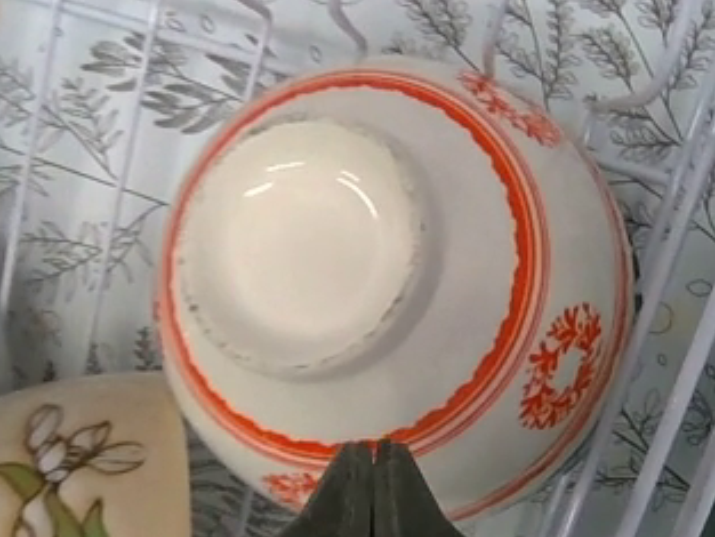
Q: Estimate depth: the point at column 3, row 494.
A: 184 millimeters
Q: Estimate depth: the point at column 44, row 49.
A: 285 millimeters
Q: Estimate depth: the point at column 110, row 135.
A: 282 millimeters
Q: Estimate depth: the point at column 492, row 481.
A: 179 millimeters
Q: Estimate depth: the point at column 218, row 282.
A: 168 millimeters
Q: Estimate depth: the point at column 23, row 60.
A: 288 millimeters
